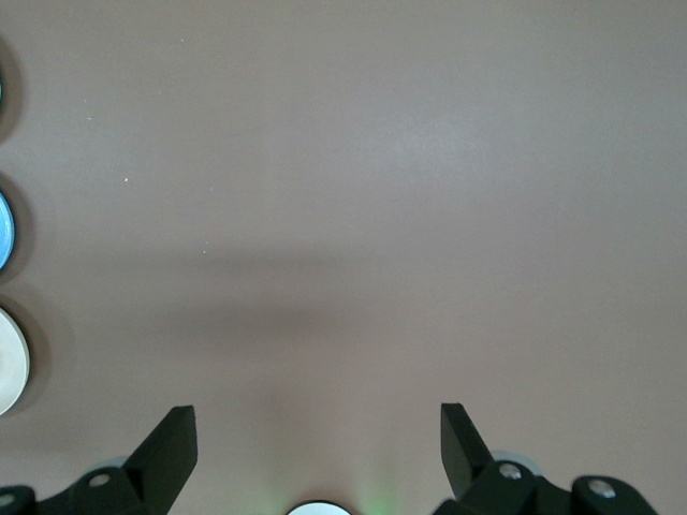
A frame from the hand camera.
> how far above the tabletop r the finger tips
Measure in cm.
48 centimetres
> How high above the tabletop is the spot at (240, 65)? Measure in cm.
0 centimetres
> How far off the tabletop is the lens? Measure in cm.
63 centimetres
